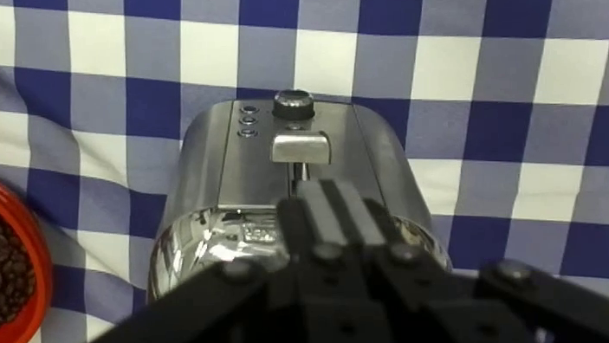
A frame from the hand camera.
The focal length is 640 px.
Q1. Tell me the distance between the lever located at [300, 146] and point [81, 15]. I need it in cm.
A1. 21.5 centimeters.

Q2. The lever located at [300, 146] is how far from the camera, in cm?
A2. 31.2 centimeters.

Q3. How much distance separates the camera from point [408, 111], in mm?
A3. 457 millimeters.

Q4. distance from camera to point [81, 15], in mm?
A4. 427 millimeters.

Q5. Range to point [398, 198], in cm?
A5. 32.0 centimeters.

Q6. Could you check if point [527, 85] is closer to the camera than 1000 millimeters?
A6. Yes.

